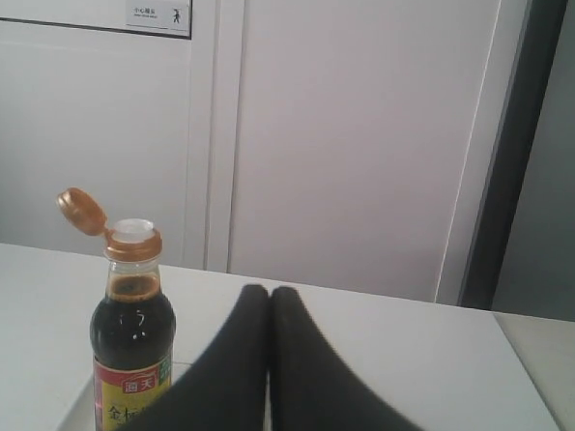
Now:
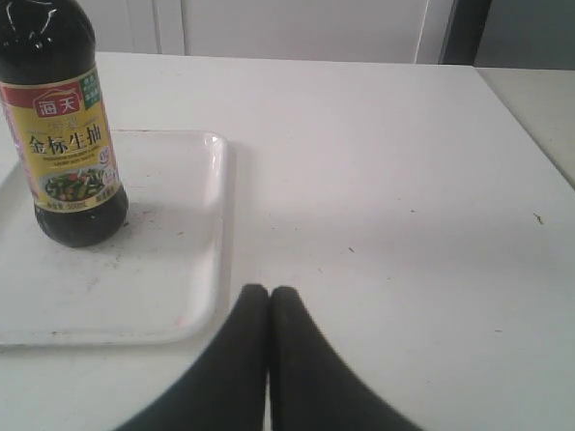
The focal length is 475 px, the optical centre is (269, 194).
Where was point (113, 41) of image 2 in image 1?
[164, 232]
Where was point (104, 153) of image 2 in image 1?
hidden
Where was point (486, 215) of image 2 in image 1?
out of view
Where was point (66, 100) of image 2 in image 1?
[146, 381]
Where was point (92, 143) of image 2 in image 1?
hidden
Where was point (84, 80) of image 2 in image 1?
[163, 363]
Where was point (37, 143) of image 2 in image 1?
[115, 412]
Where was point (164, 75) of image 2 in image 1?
[211, 296]
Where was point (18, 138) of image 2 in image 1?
[101, 405]
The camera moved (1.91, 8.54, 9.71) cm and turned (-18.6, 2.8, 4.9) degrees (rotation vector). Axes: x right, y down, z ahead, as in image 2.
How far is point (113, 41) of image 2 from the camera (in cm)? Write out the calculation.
In image 1: (164, 232)
Lens distortion: small
Corrected for the turn = (164, 232) rotated by (18.6, -2.8, -4.9) degrees = (133, 85)
Shift in y = 85 - 41 = 44 px
Pixels from centre = 85 - 194 = -109 px
Depth = (focal length * move down - pixels from centre * move ahead) / shift = (475 * 8.54 - (-109) * 9.71) / 44 = (4056.5 - (-1058.39)) / 44 = 5114.89 / 44 = 116.2 cm
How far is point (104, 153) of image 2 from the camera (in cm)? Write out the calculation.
In image 1: hidden, so can't triangulate
Estimated depth ~ 33.8 cm
